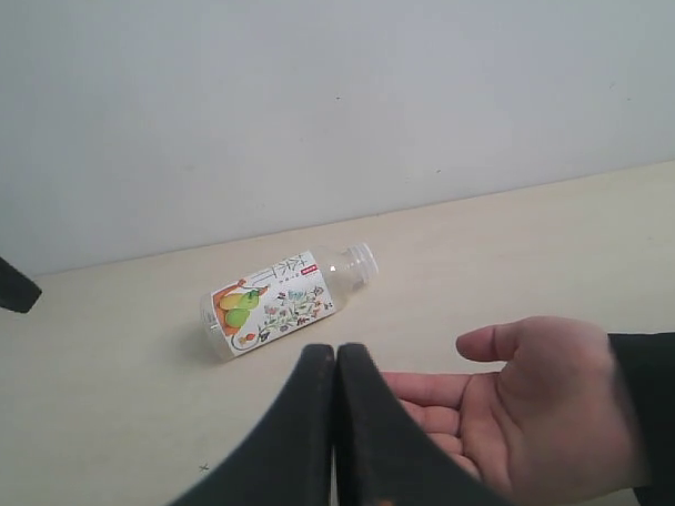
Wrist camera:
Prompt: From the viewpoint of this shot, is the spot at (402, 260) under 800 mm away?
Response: yes

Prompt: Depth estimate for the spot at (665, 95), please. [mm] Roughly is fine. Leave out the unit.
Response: 507

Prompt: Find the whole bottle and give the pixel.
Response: (278, 302)

